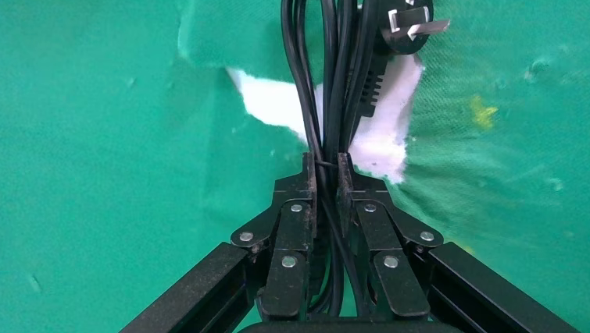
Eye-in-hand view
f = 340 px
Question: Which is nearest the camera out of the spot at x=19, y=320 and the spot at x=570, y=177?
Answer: The spot at x=570, y=177

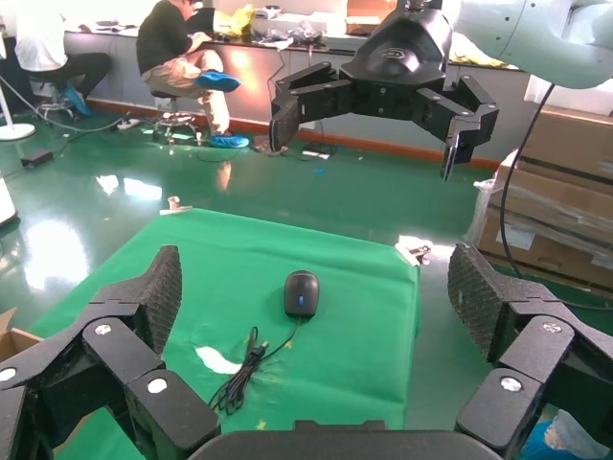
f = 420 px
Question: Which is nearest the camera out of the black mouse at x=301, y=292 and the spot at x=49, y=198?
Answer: The black mouse at x=301, y=292

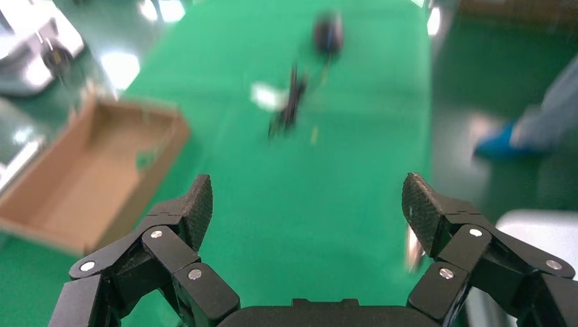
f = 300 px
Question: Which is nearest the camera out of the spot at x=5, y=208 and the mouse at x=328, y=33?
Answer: The spot at x=5, y=208

